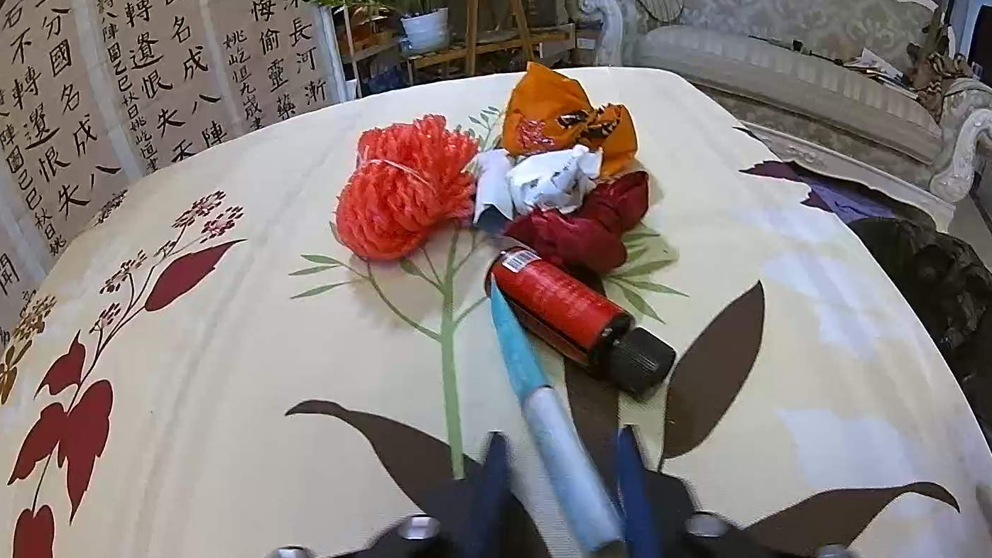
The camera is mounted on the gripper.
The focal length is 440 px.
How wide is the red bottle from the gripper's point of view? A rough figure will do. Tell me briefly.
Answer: Just about 2 centimeters.
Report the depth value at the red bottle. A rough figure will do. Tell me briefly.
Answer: Around 14 centimeters.
